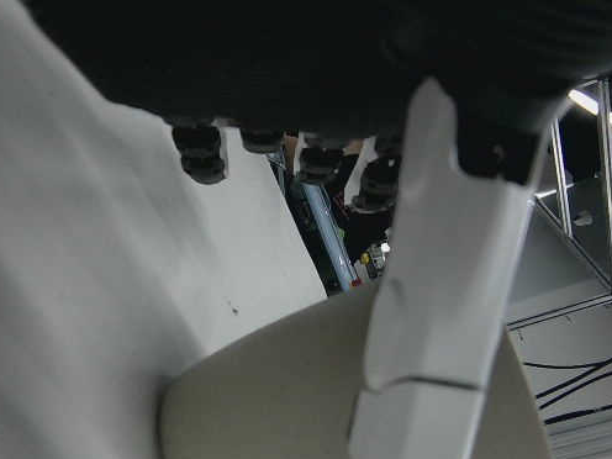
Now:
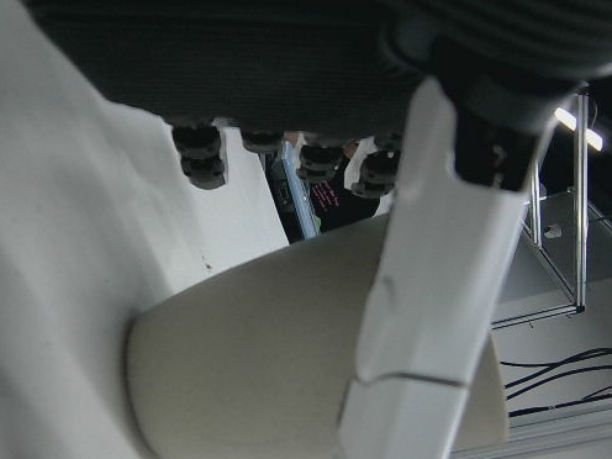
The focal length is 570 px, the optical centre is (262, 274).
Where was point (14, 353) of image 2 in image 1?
[48, 454]
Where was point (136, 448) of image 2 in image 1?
out of view
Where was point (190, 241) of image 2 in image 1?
[215, 288]
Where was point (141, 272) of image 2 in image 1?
[168, 334]
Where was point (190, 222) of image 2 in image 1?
[214, 269]
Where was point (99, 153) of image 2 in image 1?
[119, 221]
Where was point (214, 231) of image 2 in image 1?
[238, 272]
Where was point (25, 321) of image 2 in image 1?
[57, 417]
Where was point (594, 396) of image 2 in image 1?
out of view
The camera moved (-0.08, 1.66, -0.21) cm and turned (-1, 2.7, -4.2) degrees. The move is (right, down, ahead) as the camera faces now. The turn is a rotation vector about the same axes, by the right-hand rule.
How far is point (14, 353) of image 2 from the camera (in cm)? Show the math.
In image 1: (48, 454)
Lens distortion: small
With the camera's turn undone = (48, 454) rotated by (1, -2.7, 4.2) degrees = (5, 429)
Disparity in y = 429 - 353 = 76 px
Pixels from centre = 429 - 274 = 155 px
Depth = (focal length × move down - pixels from centre × move ahead) / disparity = (570 × 1.66 - 155 × (-0.21)) / 76 = (946.2 - (-32.55)) / 76 = 978.75 / 76 = 12.9 cm
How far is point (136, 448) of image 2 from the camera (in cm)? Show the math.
In image 1: out of view, so can't triangulate
Estimated depth ≈ 17.4 cm
